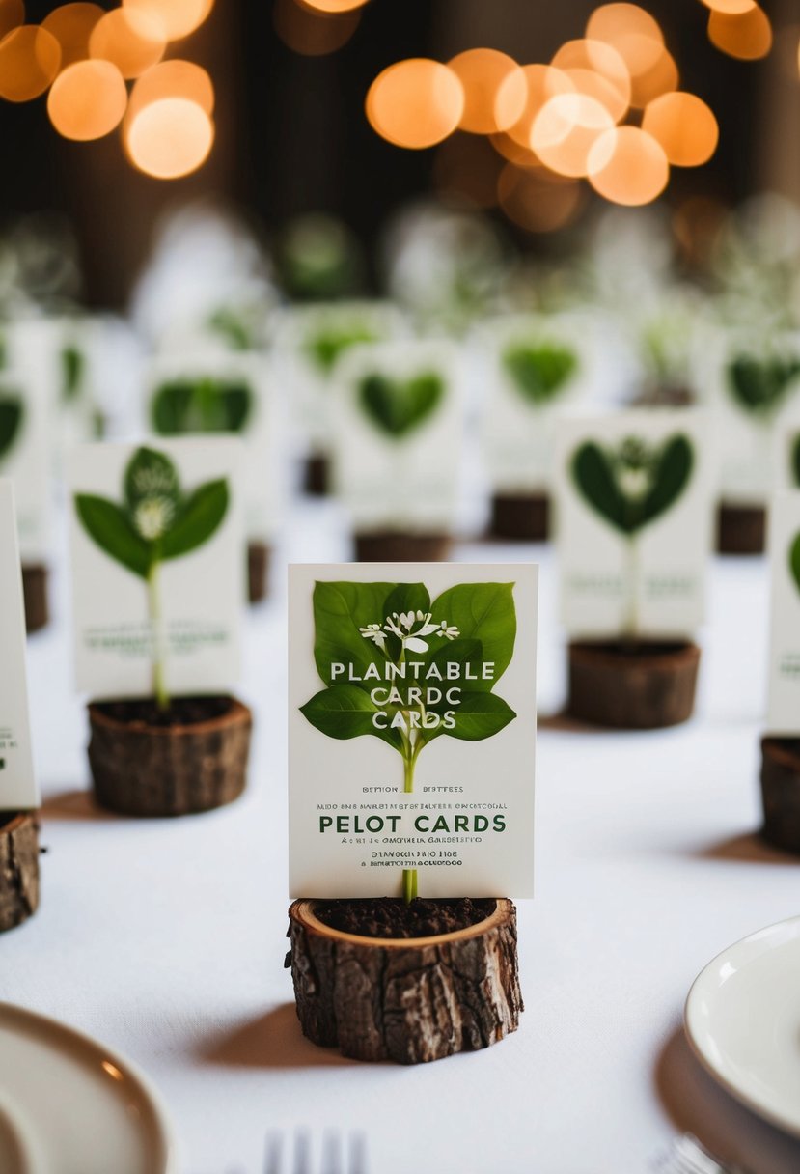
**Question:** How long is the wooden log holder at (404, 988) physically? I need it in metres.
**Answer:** 0.059m

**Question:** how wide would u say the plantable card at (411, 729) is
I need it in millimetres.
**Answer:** 66mm

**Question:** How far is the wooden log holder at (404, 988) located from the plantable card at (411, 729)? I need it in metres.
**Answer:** 0.069m

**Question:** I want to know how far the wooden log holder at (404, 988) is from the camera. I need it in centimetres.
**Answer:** 52.1cm

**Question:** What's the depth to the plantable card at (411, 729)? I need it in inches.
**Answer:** 21.5in

